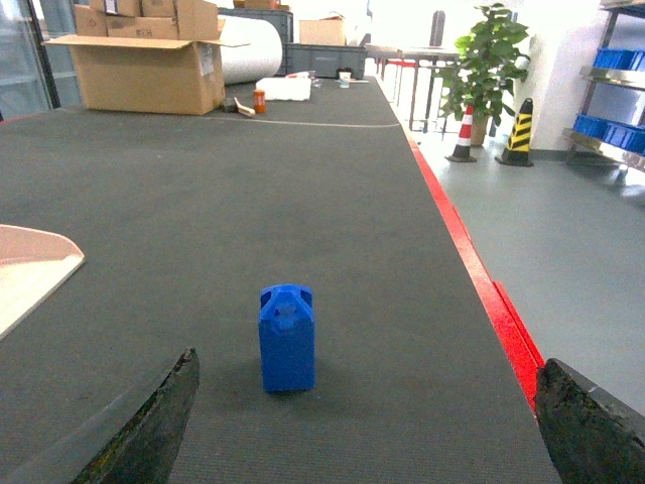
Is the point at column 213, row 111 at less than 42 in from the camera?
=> no
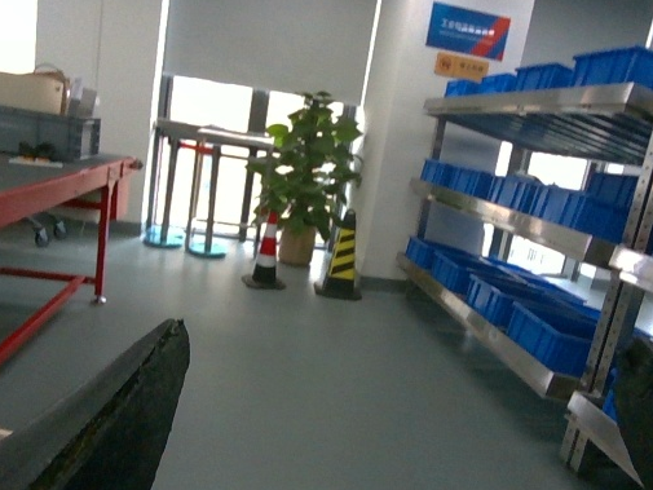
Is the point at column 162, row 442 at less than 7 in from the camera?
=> yes
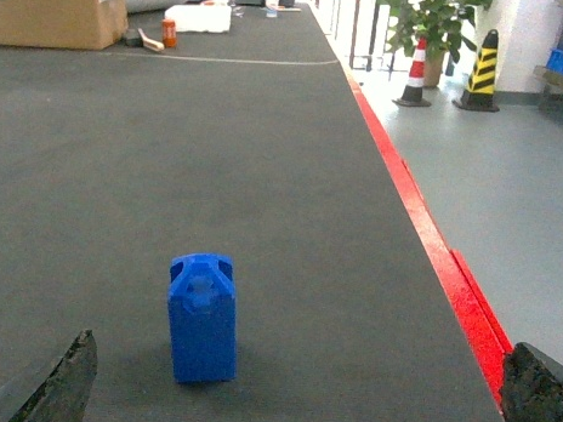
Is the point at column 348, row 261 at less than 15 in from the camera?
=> no
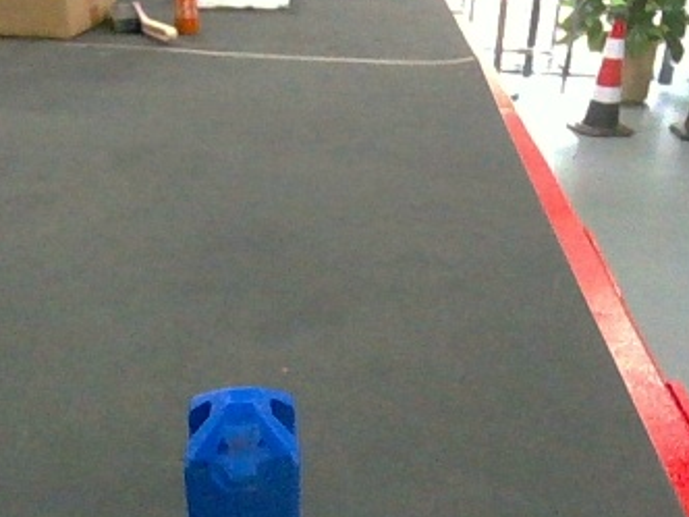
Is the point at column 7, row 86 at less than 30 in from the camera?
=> no
